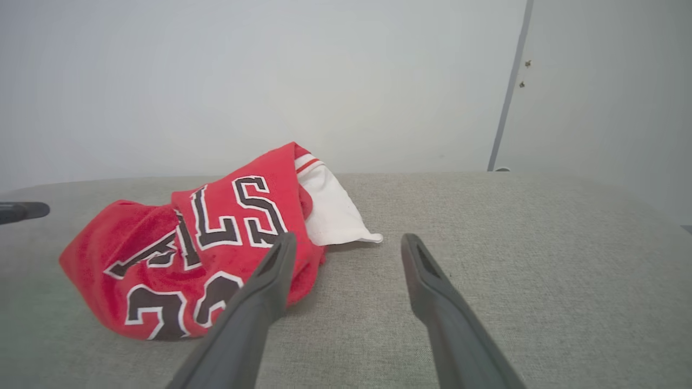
1. Who is nearer to the camera, pixel (235, 136) or pixel (564, 228)? Tell me briefly.
Pixel (564, 228).
2. how about pixel (569, 146), is it farther than 33 centimeters from the camera
yes
3. Pixel (587, 61) — depth? Tell me briefly.
44.4 centimeters or so.
